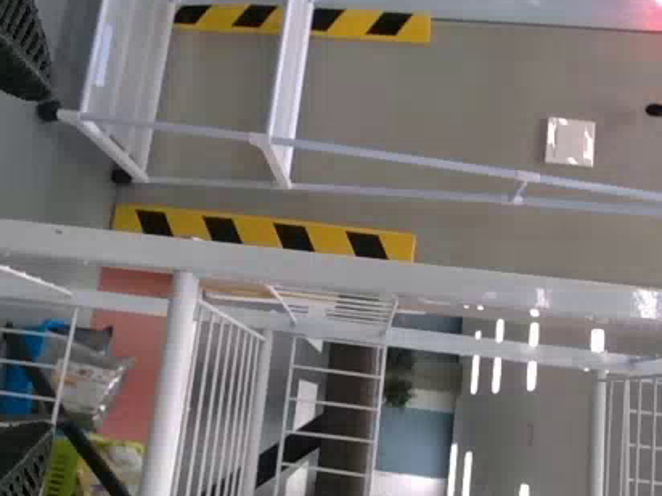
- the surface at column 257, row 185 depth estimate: 1.60 m
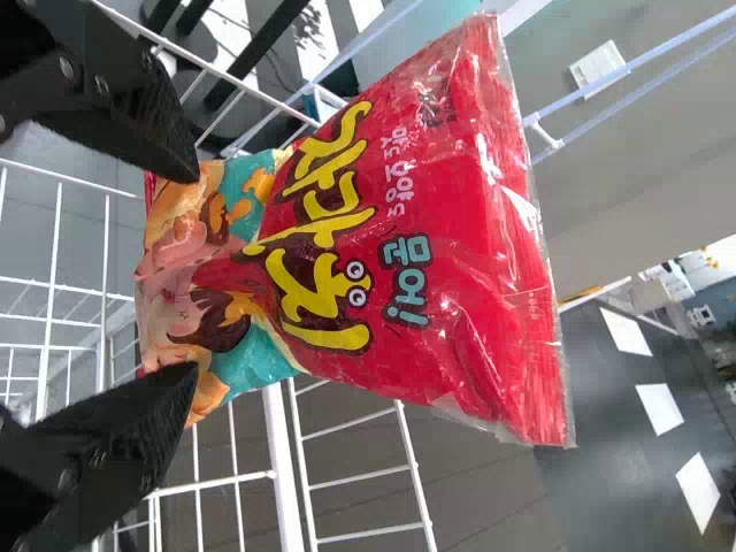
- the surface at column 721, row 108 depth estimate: 1.00 m
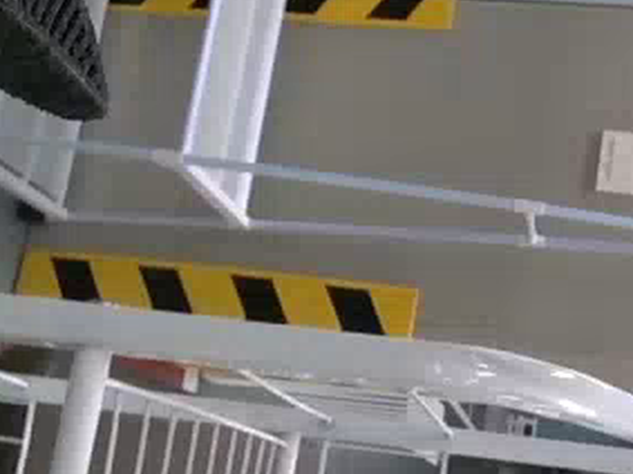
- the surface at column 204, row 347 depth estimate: 0.30 m
